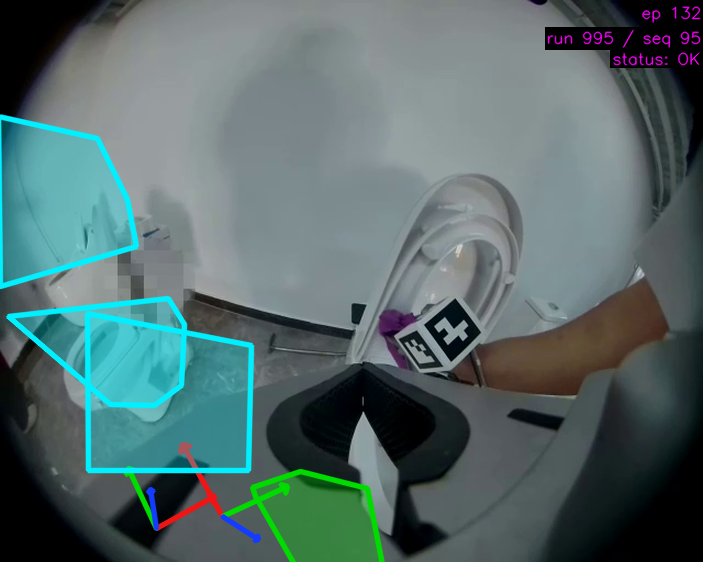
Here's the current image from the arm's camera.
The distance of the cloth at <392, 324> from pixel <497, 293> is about 370 mm.
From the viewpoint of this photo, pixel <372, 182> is 570 mm away.
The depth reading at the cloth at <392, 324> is 322 mm.
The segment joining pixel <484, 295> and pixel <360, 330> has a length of 400 mm.
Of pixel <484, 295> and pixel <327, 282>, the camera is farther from pixel <327, 282>.
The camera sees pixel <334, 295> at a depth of 875 mm.
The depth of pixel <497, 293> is 422 mm.
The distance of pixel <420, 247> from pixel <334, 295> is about 629 mm.
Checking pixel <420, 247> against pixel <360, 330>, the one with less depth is pixel <420, 247>.
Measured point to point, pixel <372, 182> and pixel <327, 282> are 503 mm apart.
